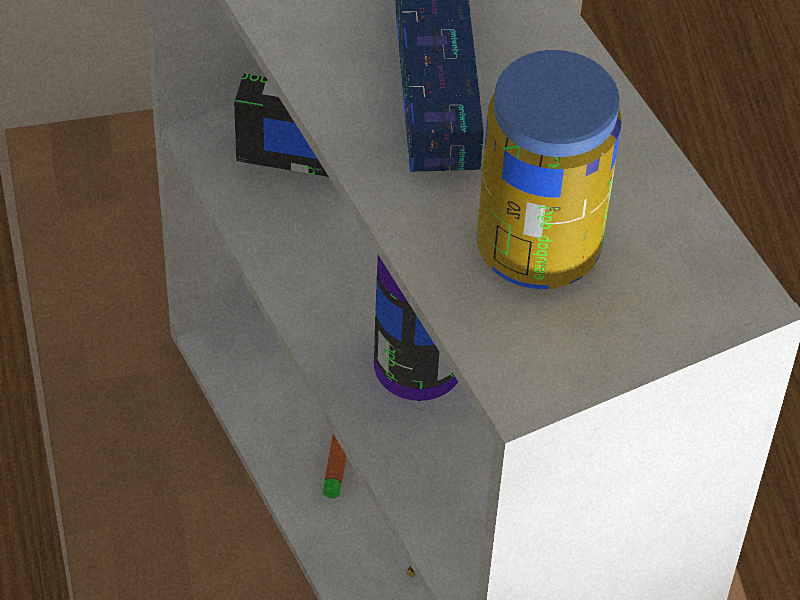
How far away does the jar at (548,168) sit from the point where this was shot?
133 centimeters, roughly.
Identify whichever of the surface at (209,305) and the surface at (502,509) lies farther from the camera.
The surface at (209,305) sits farther back.
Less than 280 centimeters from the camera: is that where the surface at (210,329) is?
Yes
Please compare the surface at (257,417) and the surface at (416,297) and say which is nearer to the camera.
The surface at (416,297) is nearer the lens.
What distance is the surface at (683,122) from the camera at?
Approximately 344 centimeters.
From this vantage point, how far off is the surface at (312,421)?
That's 203 centimeters.
